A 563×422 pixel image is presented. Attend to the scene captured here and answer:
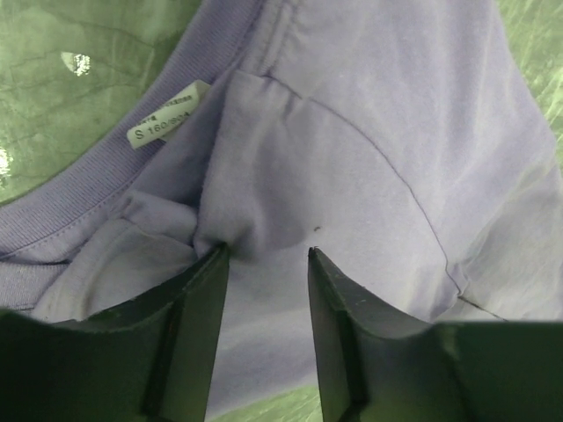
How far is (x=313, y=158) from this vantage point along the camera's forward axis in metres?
0.15

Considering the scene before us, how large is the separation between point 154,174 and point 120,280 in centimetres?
4.8

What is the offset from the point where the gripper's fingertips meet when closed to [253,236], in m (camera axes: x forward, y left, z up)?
(0.007, 0.006, 0.007)

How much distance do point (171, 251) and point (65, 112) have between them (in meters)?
0.06

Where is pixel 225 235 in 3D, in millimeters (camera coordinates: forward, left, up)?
(149, 24, -9)

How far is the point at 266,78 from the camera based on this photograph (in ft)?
0.41

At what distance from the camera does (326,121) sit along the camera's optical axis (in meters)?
0.15

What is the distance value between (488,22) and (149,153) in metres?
0.16

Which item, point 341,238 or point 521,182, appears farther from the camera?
point 521,182

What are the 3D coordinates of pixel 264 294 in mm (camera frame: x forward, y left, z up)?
(180, 8, -42)

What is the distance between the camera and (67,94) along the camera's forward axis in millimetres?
102

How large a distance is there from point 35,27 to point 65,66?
0.035 ft

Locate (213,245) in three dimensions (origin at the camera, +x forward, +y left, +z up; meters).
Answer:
(0.149, 0.029, -0.014)

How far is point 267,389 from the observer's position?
8.50 inches

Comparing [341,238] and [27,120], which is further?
[341,238]

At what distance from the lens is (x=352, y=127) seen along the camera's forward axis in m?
0.16

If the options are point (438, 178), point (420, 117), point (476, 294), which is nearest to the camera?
point (420, 117)

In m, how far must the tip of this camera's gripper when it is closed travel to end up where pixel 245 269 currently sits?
0.02

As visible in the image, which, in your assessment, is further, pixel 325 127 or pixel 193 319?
pixel 325 127

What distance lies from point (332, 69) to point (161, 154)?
0.07 m

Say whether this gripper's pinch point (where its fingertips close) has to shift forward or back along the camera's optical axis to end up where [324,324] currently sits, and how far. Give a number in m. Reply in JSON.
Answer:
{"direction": "back", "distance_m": 0.053}

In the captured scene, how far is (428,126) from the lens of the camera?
6.90 inches

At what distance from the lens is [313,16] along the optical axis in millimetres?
120

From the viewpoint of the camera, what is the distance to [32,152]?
10.5cm

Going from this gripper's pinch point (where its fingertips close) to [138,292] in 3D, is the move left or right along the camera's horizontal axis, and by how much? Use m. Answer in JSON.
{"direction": "left", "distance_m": 0.054}

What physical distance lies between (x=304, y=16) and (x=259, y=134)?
0.04 m

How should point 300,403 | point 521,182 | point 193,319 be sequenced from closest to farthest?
point 193,319 → point 521,182 → point 300,403
